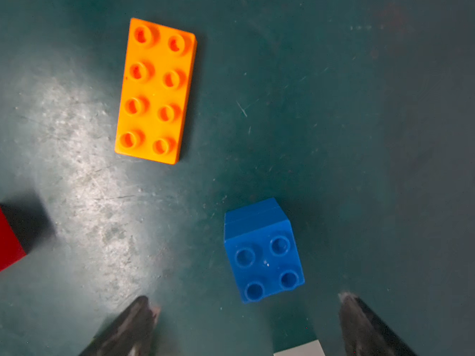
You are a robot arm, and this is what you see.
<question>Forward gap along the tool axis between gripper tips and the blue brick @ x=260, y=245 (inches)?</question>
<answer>1.0in</answer>
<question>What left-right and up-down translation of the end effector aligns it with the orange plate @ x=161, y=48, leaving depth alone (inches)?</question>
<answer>1.8in left / 3.4in up</answer>
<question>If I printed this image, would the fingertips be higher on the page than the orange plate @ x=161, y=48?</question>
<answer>no</answer>
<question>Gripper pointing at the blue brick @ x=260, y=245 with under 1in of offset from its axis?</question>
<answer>yes</answer>
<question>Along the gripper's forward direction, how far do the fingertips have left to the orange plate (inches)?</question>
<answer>3.0in</answer>
